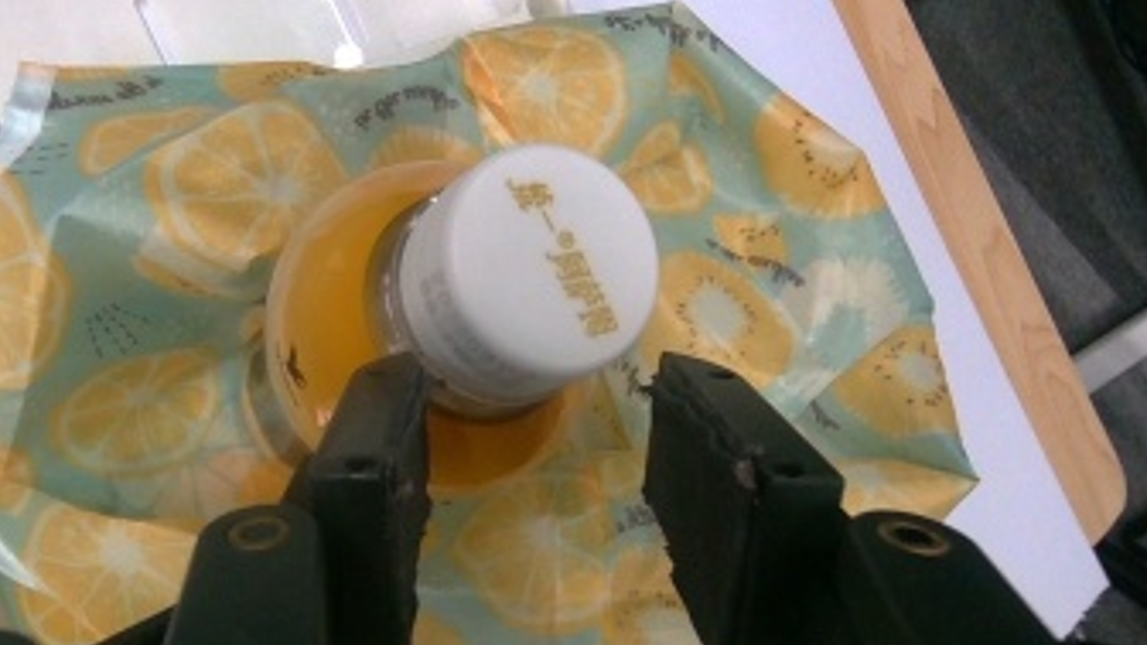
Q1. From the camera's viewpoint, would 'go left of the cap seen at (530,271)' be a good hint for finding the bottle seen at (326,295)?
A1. yes

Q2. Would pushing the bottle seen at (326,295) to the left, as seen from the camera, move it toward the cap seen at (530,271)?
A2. no

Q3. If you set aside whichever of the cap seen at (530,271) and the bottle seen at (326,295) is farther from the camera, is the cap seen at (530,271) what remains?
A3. yes

